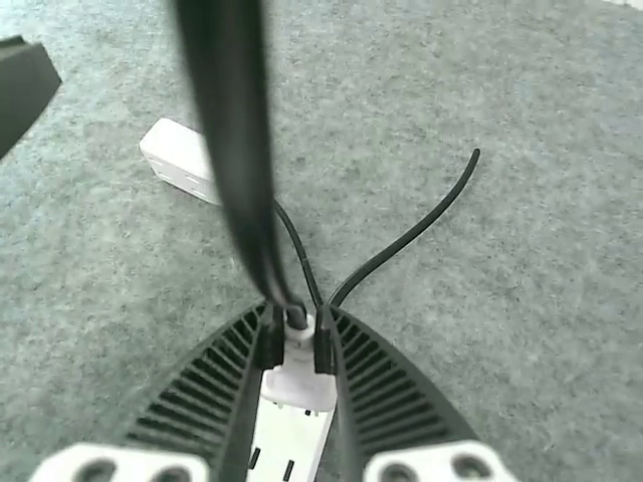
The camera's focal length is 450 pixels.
Q1. The point at column 586, row 141 and the point at column 61, row 440: which is further from the camera?
A1. point at column 586, row 141

Q2. The white socket block at column 292, row 423 and the point at column 605, row 381: which is further from the camera?
A2. point at column 605, row 381

Q3. Could you work out the distance between the point at column 61, row 440 and the white socket block at column 292, row 423? Report lengths in cm. Digits only.
A3. 9.6

Q4. depth from camera for the point at column 412, row 342
Report lengths in cm. Digits only.
A4. 19.2

Q5. Report the depth value at the point at column 621, row 437. Report lengths in cm. Digits only.
A5. 17.0

Q6. Measure the straight-line distance from the point at column 605, row 381 to the point at column 340, row 291. Report lengths in cm. Digits only.
A6. 11.3

